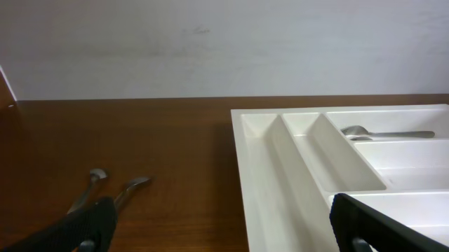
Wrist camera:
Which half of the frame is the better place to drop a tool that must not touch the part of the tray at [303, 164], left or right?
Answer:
left
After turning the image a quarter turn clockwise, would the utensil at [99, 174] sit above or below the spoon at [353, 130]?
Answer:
above
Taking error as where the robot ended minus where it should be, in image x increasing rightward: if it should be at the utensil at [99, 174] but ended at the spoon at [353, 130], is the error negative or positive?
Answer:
positive
